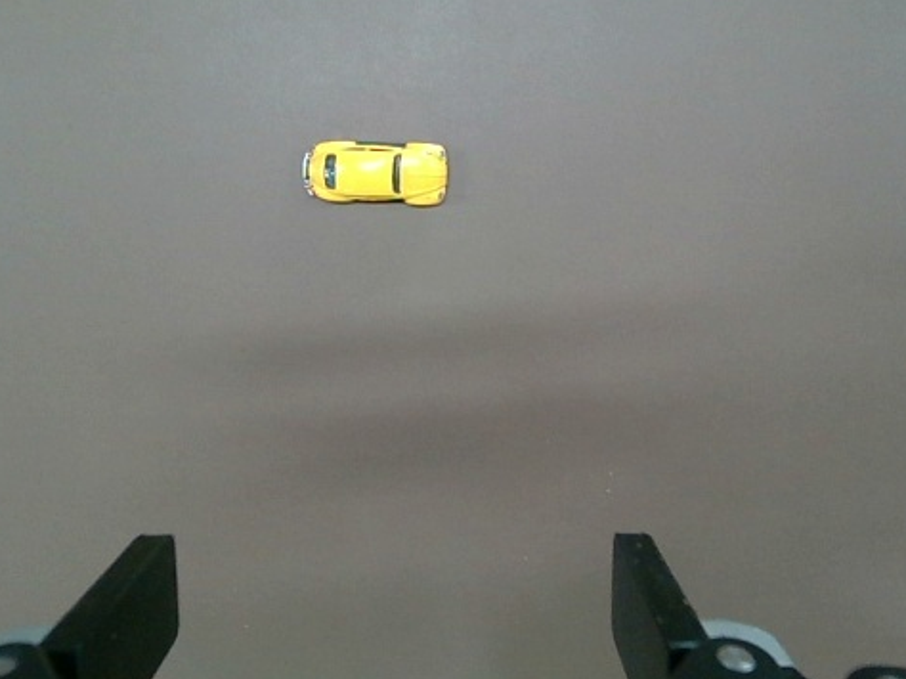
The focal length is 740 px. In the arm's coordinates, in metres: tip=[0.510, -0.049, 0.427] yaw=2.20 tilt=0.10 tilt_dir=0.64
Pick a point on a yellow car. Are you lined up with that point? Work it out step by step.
Yellow car: at (343, 171)
Where the gripper would land: (429, 243)
Offset right in the image ≈ -0.063 m
Offset up in the image ≈ 0.060 m
Image right, in the arm's axes = (cos(yaw), sin(yaw)) = (cos(2.20), sin(2.20)) = (-0.589, 0.808)
Image up, in the arm's axes = (-sin(yaw), cos(yaw)) = (-0.808, -0.589)
Move = offset right × image right + offset up × image up = -0.063 × (-0.589, 0.808) + 0.060 × (-0.808, -0.589) = (-0.011, -0.086) m
Goal = tip + move = (0.510, -0.049) + (-0.011, -0.086) = (0.499, -0.135) m
Length of the move = √((-0.011)² + (-0.086)²) = 0.087 m
Lined up (within 0.02 m)? 0.087 ≥ 0.02, so no
